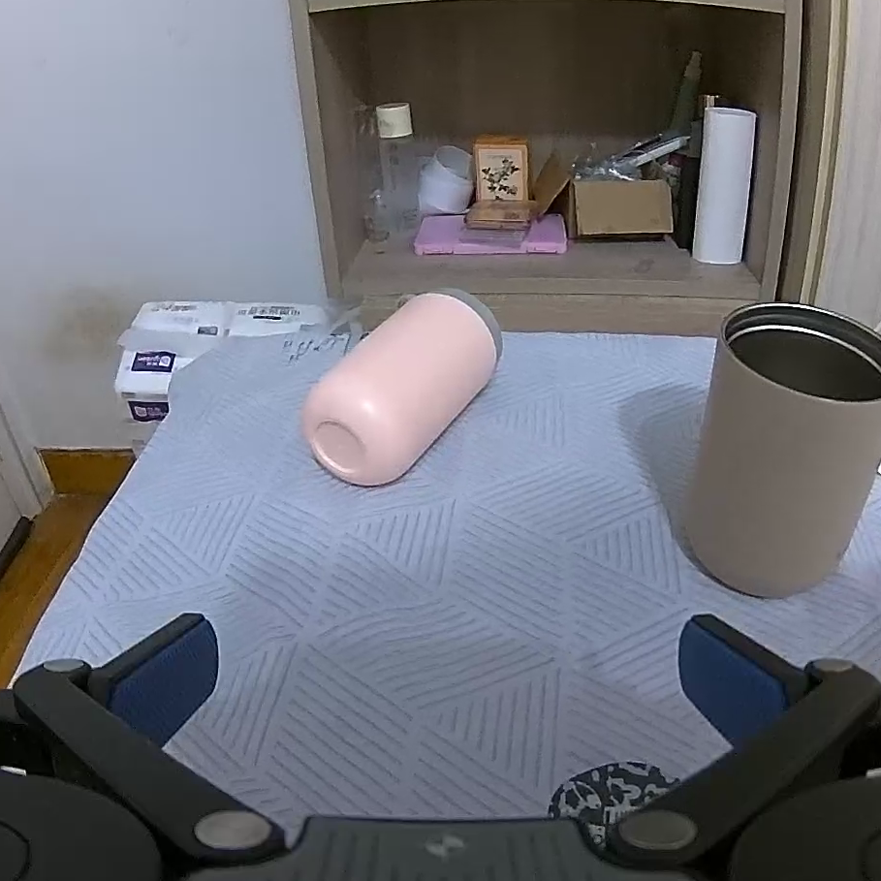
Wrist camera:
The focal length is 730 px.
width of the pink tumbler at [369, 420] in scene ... 0.057 m.
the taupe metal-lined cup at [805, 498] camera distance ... 0.238 m.
